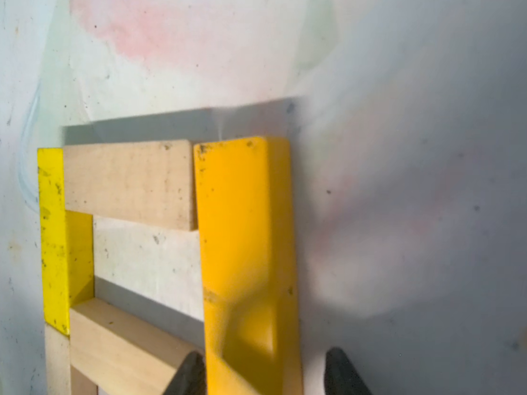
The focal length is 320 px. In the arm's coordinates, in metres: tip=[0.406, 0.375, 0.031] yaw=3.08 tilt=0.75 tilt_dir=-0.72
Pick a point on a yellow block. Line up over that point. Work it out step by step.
Yellow block: pixel (68, 261)
Spot straight below the gripper: (258, 362)
Gap right in the picture ≈ -0.120 m
Gap up in the picture ≈ 0.008 m
Picture right, in the arm's axes = (cos(yaw), sin(yaw)) = (cos(3.08), sin(3.08)) = (-0.998, 0.062)
Picture up, in the arm's axes = (-sin(yaw), cos(yaw)) = (-0.062, -0.998)
Move = gap right × picture right + gap up × picture up = -0.120 × (-0.998, 0.062) + 0.008 × (-0.062, -0.998) = (0.119, -0.015) m
Target = tip + move = (0.406, 0.375) + (0.119, -0.015) = (0.525, 0.360) m
Length of the move = √(0.119² + (-0.015)²) = 0.120 m
Lined up before moving (within 0.02 m)? 0.120 ≥ 0.02, so no
